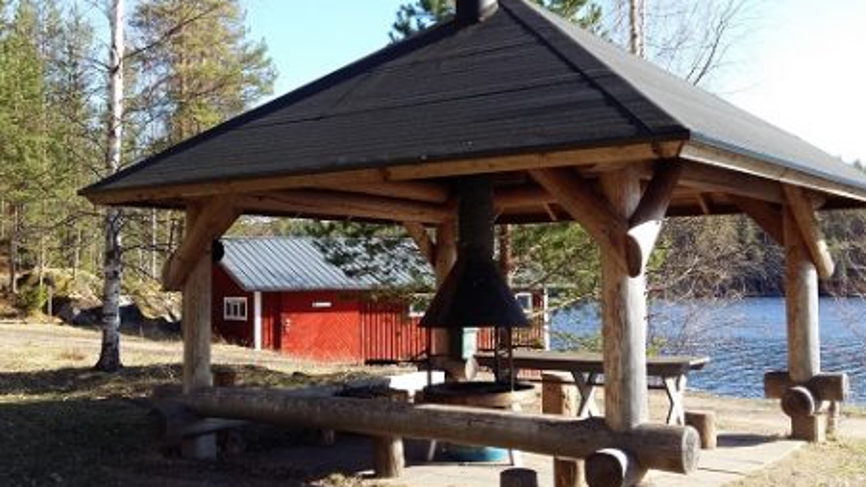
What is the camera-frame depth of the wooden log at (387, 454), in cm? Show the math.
Edges: (389, 435), (389, 478)
True size across the view: about 34.7 cm
Size in the image = 478 - 435 = 43 px
Focal length: about 970 px
Depth = focal length * true size / size in the image = 970 * 34.7 / 43 = 782.8 cm
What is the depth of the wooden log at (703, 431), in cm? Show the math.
Edges: (702, 411), (702, 449)
True size across the view: about 35.0 cm
Size in the image = 449 - 411 = 38 px
Depth = focal length * true size / size in the image = 970 * 35.0 / 38 = 893.4 cm
